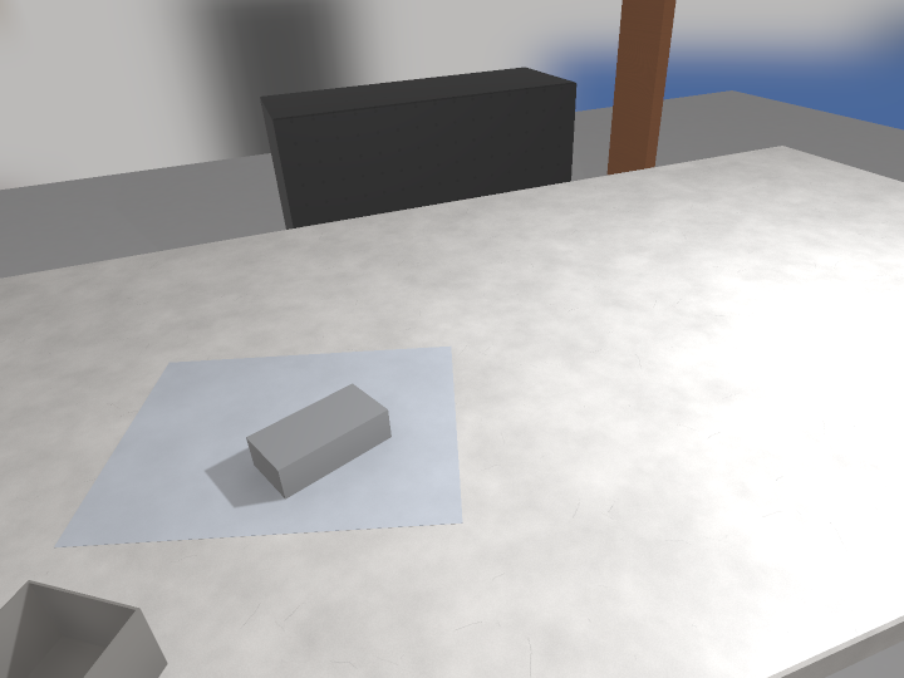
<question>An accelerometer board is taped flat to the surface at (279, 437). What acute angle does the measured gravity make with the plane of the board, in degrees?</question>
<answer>90</answer>
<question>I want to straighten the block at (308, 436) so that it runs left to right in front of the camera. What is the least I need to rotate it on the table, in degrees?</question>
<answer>42</answer>
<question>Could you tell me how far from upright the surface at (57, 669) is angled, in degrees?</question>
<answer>90</answer>
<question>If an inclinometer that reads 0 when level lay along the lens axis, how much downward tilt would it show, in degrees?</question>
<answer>32</answer>
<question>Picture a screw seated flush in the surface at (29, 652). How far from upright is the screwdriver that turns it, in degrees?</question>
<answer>90</answer>
